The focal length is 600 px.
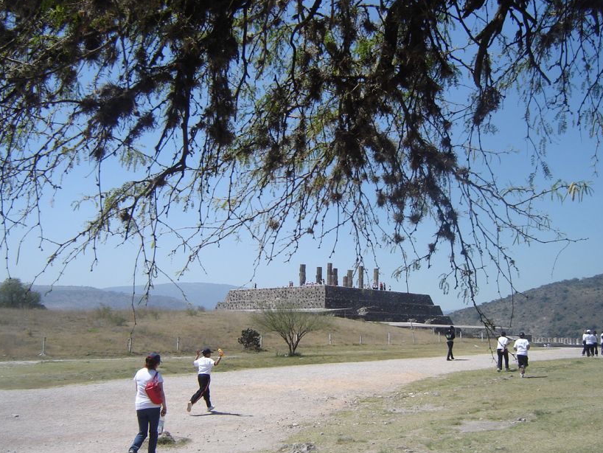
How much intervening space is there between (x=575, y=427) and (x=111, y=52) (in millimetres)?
7836

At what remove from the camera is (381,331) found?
4649 cm

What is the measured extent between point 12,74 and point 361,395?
13495 millimetres

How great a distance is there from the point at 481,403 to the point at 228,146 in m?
10.0

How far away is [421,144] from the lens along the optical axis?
4.67m

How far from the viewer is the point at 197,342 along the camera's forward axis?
3340cm

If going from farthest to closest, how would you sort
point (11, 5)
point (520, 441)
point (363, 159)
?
point (520, 441), point (363, 159), point (11, 5)

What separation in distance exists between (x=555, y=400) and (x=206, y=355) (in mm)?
7126

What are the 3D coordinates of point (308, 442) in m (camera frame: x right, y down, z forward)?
(0.11, 3.29, 9.07)

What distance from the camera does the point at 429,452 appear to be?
7777 millimetres

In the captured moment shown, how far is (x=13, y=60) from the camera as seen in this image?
125 inches

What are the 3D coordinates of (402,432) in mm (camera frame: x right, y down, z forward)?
(1631, 3339, 9622)

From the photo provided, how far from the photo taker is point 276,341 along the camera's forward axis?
3725cm

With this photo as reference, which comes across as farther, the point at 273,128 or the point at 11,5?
the point at 273,128

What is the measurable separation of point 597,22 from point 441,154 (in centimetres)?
150

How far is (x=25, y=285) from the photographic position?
10.6ft

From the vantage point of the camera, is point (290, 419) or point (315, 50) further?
point (290, 419)

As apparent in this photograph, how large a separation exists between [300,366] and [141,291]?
21.6m

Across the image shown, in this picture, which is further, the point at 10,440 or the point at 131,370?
the point at 131,370

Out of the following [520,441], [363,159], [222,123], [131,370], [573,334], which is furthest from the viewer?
[573,334]

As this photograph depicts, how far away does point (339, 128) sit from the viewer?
16.1 ft

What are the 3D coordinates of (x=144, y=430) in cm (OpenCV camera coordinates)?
(-214, 277, 813)

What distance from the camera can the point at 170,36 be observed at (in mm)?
3904
